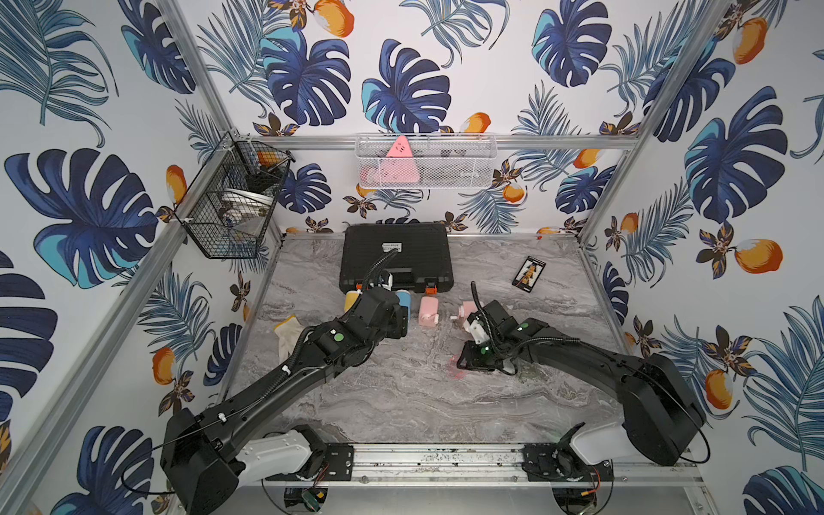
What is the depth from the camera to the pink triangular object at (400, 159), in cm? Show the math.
Edges: (400, 135), (400, 183)
Actual size ≈ 13.2 cm
Size in pixels = 183 − 135 = 48 px
Focal length ≈ 320 px
Distance from the camera = focal length × actual size / size in pixels = 320 × 13.2 / 48 = 88.0 cm
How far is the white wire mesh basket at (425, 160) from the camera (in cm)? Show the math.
Edges: (425, 133), (425, 188)
Actual size ≈ 16.4 cm
Size in pixels = 188 − 133 = 55 px
Distance from the camera = focal length × actual size / size in pixels = 320 × 16.4 / 55 = 95.4 cm
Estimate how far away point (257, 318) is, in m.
1.026
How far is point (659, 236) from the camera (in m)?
0.885
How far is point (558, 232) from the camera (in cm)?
129.0
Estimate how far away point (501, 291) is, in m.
1.085
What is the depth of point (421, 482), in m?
0.747
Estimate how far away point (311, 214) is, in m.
1.212
